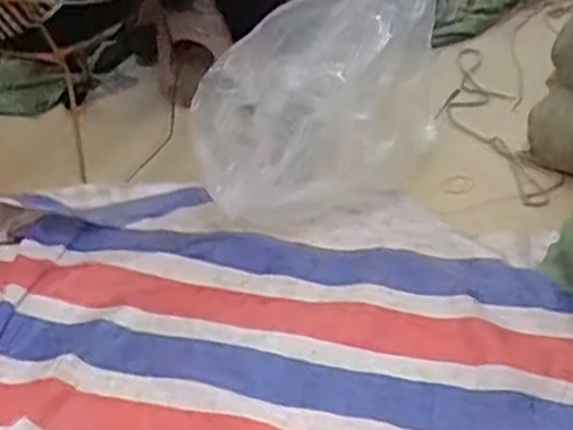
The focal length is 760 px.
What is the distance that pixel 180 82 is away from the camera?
1.56m

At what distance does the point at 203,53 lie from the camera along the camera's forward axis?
1.51m

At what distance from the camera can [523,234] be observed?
1160 millimetres

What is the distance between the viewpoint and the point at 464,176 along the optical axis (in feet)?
4.32

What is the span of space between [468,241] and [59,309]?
2.069ft

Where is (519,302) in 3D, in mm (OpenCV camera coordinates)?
(334, 126, 1082)

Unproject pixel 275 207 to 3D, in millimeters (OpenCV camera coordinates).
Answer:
(-18, -13, 1229)

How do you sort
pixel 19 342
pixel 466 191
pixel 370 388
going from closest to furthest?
pixel 370 388
pixel 19 342
pixel 466 191

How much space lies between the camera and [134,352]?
1098 mm

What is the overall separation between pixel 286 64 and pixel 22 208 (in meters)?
0.50

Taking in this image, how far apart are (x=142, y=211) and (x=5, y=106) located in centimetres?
54.8

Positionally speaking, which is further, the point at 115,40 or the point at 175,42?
the point at 115,40

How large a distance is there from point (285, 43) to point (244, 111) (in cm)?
12.9

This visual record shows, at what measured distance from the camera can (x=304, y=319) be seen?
1107 mm

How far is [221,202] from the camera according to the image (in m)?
1.25

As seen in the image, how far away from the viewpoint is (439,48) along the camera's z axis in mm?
1599

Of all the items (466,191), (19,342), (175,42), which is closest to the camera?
(19,342)

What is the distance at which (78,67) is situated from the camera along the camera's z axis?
5.659 feet

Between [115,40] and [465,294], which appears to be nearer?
[465,294]

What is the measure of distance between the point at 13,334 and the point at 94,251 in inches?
7.26

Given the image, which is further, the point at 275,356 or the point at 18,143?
the point at 18,143

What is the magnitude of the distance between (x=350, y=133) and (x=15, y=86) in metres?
0.82

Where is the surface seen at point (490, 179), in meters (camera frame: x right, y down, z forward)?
(0.350, -0.060, 1.292)
